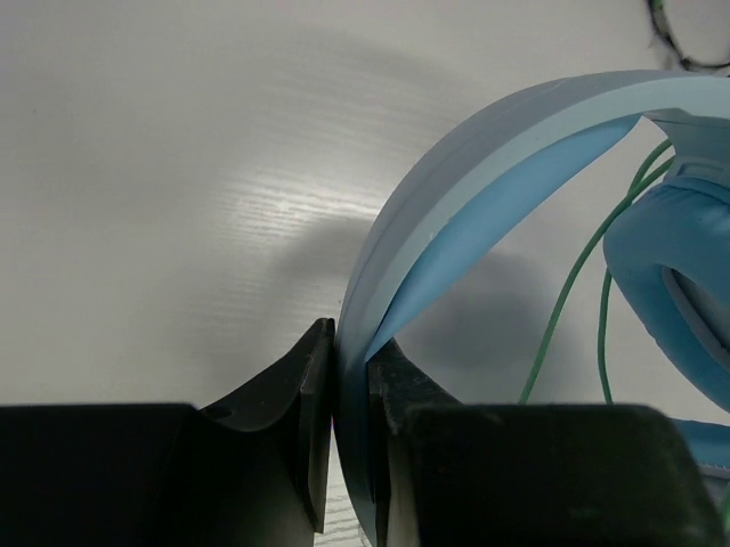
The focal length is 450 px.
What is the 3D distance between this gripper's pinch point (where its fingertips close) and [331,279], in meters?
0.065

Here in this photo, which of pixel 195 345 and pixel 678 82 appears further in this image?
pixel 195 345

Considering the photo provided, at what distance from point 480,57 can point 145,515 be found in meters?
0.283

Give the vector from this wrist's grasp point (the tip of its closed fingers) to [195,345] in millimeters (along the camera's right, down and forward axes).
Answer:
(-66, 11, 36)

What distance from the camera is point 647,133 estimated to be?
0.313m

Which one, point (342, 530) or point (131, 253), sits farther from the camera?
point (342, 530)

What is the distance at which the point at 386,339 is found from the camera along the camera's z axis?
4.33 inches

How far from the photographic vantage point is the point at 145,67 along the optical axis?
186 millimetres

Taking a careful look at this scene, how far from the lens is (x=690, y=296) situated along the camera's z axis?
0.532 feet

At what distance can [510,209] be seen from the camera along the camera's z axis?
11.1 cm

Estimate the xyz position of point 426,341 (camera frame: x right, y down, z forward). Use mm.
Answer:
(30, 31, 229)

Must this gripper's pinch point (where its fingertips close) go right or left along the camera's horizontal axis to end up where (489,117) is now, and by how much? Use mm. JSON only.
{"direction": "right", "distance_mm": 36}

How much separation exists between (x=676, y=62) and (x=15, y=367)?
447 millimetres

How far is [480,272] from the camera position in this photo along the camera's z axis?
246mm

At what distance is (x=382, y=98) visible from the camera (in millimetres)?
231

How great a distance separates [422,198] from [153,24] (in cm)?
16.2

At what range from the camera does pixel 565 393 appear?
0.263 meters

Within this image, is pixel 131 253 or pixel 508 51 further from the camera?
pixel 508 51

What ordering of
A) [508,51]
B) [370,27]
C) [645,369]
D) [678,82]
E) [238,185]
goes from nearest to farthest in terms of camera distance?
[678,82] → [238,185] → [370,27] → [508,51] → [645,369]

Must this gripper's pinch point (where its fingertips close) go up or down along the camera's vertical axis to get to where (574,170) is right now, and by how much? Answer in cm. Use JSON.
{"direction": "up", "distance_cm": 4.4}

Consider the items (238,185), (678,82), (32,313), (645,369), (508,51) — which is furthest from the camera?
(645,369)

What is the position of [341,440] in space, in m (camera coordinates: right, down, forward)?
(-0.007, 0.042, 0.116)

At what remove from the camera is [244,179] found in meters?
0.199

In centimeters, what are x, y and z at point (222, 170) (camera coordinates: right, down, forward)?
(-6.4, -4.8, 19.6)

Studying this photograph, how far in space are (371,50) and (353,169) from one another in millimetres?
66

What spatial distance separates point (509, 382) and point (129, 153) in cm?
21.7

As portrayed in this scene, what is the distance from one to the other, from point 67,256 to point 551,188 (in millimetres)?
172
